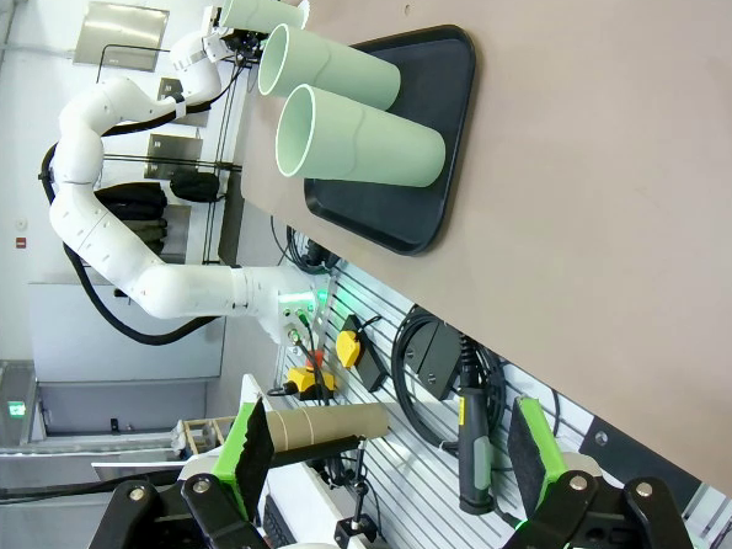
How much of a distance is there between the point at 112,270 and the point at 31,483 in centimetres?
310.6

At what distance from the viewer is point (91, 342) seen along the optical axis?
3.786 meters

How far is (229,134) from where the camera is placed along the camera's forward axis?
13.109 feet

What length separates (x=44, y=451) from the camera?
2806mm

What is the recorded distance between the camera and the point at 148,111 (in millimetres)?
910

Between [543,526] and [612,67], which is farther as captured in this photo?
[612,67]

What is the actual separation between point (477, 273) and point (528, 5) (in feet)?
0.891

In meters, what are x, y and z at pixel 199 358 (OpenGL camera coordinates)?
(-1.742, -0.871, -4.392)

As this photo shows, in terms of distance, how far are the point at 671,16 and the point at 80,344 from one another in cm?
471.1

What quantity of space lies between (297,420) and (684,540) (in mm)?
668

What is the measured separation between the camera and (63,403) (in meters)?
3.880

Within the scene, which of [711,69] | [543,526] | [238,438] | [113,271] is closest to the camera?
[543,526]

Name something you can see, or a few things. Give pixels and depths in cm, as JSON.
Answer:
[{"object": "tray", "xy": [407, 217], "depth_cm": 50.9}]

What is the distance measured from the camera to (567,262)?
1.096 feet

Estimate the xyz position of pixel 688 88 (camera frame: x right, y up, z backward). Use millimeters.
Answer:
(228, 136, -238)

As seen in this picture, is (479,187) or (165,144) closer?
(479,187)

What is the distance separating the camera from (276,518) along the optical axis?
1069 mm

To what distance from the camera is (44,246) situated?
3.565 m
